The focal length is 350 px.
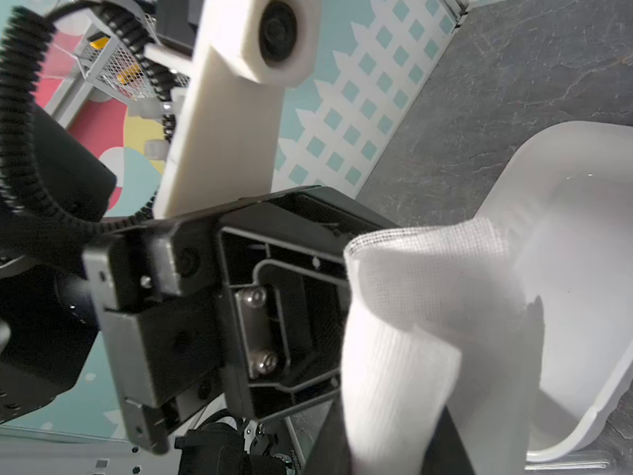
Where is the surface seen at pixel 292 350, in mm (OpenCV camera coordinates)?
(-7, 34, 123)

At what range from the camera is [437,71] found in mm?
607

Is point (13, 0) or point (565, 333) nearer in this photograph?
point (565, 333)

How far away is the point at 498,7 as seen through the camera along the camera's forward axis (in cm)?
54.1

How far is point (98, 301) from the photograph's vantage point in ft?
0.382

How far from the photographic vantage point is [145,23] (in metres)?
0.137

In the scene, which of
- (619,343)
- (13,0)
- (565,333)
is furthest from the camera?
(13,0)

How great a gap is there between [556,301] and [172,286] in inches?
12.56

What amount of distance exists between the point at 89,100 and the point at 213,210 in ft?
1.782

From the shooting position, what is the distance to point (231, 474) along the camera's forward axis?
410 mm

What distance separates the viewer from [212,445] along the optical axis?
0.423 metres

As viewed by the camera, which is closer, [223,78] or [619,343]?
[223,78]

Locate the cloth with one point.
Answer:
[420, 333]

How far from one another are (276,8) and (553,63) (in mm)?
452

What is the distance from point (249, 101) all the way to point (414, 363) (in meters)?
0.103

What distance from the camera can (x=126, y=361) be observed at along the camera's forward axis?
11.5cm

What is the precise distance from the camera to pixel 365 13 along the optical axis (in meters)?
0.630

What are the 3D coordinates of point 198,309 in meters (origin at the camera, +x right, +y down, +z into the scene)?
(-0.035, 0.020, 0.120)
